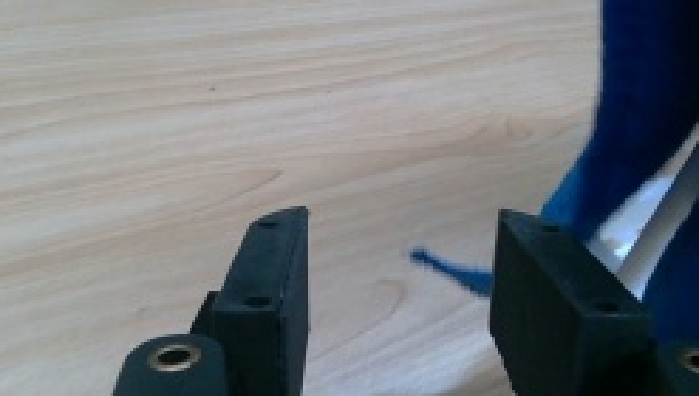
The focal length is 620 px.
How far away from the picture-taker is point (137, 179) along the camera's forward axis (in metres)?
0.22

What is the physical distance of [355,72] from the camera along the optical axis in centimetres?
28.5

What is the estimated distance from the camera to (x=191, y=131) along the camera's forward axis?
241mm

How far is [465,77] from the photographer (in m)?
0.29

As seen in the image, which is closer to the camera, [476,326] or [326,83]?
[476,326]

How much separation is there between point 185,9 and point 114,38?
0.04 meters

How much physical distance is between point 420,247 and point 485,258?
22 millimetres

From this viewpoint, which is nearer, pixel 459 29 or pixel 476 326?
pixel 476 326

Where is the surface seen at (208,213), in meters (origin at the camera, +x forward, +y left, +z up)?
(0.210, 0.049, -0.005)

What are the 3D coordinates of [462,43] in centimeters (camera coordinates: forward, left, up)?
(31.6, -5.7, 7.8)

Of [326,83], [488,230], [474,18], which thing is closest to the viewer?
[488,230]

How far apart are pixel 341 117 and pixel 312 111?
0.48 inches

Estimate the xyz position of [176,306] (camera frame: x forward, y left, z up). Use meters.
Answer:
(0.180, 0.051, -0.032)

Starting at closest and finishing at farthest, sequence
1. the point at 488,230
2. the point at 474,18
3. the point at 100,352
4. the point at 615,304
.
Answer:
the point at 615,304 < the point at 100,352 < the point at 488,230 < the point at 474,18

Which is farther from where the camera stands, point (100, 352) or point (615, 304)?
point (100, 352)

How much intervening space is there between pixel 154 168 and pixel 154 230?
0.103ft

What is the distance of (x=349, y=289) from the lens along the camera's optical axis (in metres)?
0.19

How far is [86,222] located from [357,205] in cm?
9.2

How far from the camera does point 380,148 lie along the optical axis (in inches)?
9.71

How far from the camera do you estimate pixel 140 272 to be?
18.8 cm

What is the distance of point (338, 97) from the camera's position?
270 mm

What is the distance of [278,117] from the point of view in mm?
254
